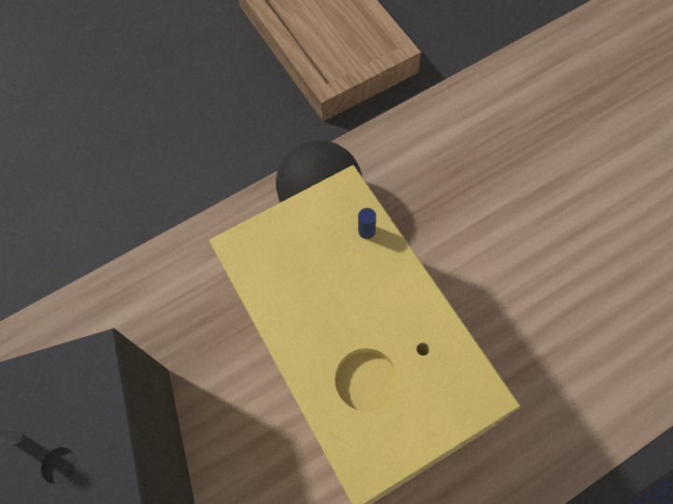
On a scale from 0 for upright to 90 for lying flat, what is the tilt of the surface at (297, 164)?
65°.
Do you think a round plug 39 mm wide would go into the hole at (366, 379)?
No.
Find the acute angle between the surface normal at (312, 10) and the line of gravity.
0°.
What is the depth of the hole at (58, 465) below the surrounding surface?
3 mm.
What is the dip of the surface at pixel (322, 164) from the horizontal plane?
10°.
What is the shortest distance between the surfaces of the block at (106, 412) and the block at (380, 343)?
46 mm.
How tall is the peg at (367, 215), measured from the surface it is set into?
13 mm.
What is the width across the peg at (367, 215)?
7 mm.
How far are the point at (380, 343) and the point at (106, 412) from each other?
99 mm.
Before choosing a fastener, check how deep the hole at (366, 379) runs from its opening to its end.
5 mm.
